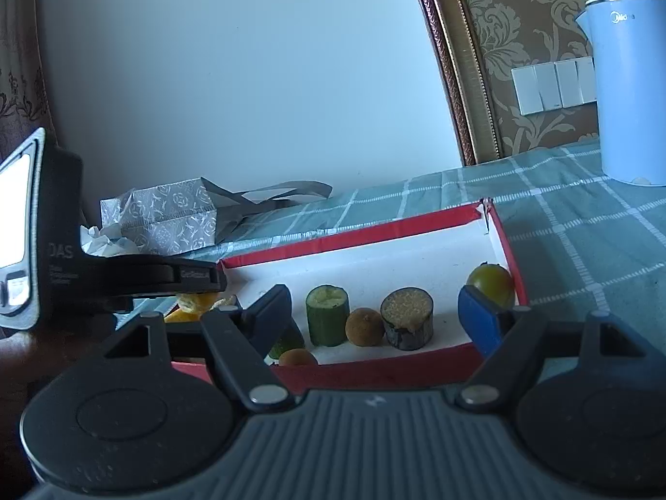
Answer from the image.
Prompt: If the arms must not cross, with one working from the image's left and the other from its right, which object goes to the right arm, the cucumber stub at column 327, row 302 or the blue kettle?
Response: The blue kettle

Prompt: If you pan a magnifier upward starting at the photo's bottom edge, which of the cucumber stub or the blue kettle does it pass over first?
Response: The cucumber stub

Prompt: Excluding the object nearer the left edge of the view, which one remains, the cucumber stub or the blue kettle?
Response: The blue kettle

